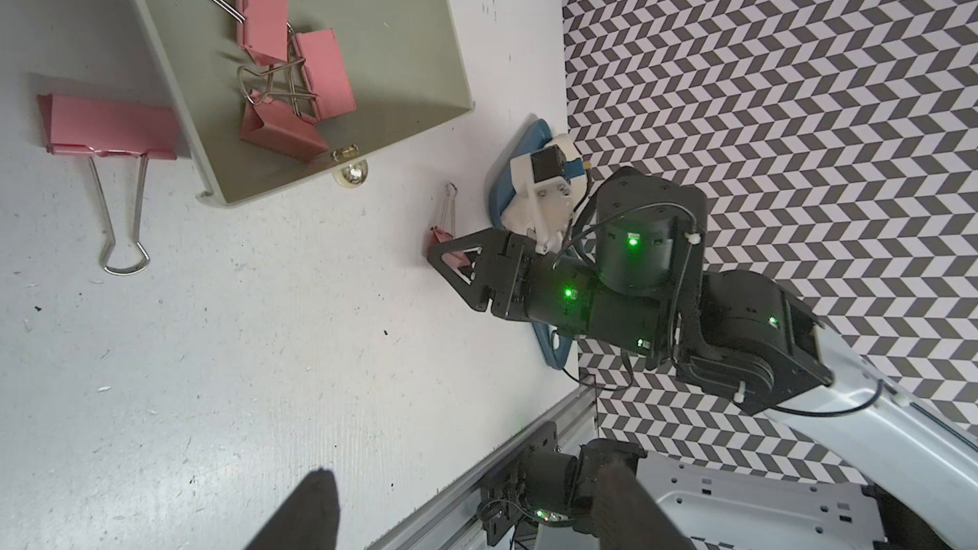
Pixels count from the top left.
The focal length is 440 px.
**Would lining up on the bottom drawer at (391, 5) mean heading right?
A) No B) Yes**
A

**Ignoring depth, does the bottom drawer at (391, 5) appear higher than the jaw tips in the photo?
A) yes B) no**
A

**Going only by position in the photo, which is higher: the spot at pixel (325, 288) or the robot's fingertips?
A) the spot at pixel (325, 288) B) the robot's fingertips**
A

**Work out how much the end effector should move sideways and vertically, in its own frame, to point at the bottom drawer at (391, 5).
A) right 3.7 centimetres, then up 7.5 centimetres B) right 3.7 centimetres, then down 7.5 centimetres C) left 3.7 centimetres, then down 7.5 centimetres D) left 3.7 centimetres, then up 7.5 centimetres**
D

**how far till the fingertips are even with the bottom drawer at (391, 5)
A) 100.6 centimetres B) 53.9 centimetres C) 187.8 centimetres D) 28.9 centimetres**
D

